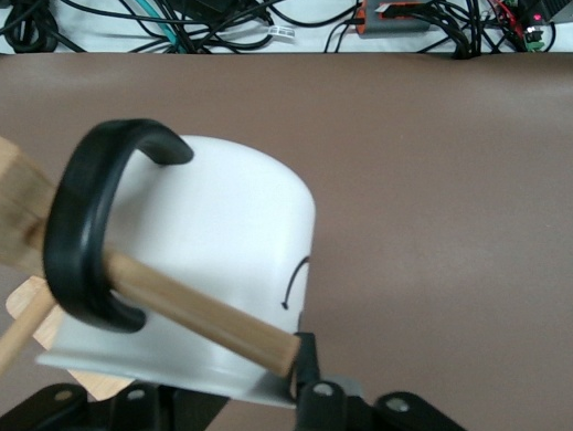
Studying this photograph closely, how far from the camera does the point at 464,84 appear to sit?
55.2cm

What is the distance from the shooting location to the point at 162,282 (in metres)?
0.106

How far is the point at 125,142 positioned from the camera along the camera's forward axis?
4.22 inches

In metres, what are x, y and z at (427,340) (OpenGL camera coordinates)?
(0.153, -0.136, -0.464)

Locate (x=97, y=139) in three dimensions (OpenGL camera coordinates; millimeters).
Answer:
(-47, 19, -105)

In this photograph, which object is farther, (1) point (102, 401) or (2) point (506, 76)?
(2) point (506, 76)

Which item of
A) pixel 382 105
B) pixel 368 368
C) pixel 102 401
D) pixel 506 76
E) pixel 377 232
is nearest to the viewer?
pixel 102 401

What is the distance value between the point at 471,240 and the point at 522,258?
2.70 inches

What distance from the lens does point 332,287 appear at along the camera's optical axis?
0.457 meters

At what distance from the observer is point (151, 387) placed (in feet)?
0.376

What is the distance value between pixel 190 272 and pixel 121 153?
44 millimetres

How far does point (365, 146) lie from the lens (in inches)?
19.83

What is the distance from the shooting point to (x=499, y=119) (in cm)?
55.0

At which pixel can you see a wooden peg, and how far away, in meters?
[199,317], 0.104 meters

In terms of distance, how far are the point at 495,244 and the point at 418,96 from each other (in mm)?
203

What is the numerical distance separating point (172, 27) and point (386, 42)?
10.71 inches

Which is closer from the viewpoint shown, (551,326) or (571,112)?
(551,326)

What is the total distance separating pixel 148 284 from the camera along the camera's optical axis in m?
0.105
